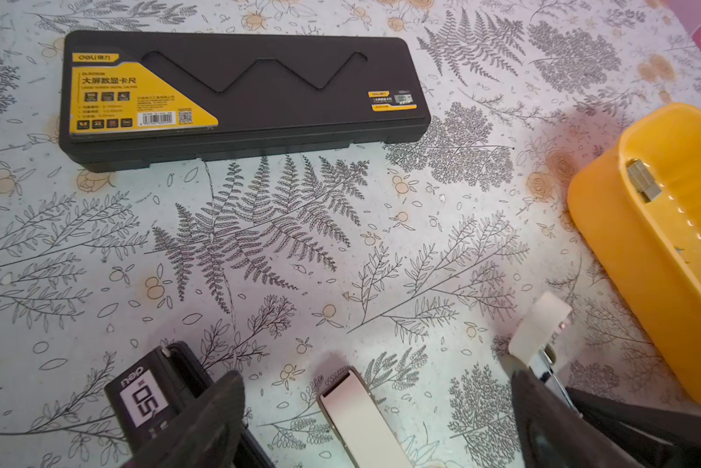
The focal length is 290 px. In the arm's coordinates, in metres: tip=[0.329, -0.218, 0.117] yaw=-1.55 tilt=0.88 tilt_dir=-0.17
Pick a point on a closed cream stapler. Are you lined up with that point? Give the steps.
Closed cream stapler: pixel (359, 411)
Going straight down, the gripper lands at: (339, 368)
Offset right in the picture ≈ 0.008 m
Offset up in the picture ≈ -0.019 m
Picture right, in the arm's axes = (cos(yaw), sin(yaw)) = (cos(-1.55), sin(-1.55)) = (0.021, -1.000)
Picture up, in the arm's axes = (-sin(yaw), cos(yaw)) = (1.000, 0.021)
Move = offset right · picture right + offset up · picture up = 0.008 · (0.021, -1.000) + (-0.019) · (1.000, 0.021) = (-0.019, -0.008) m
New position = tip + move = (0.329, -0.218) + (-0.019, -0.008) = (0.310, -0.226) m
Distance to move = √((-0.019)² + (-0.008)²) = 0.021 m
Lined up (within 0.02 m)? 0.021 ≥ 0.02, so no
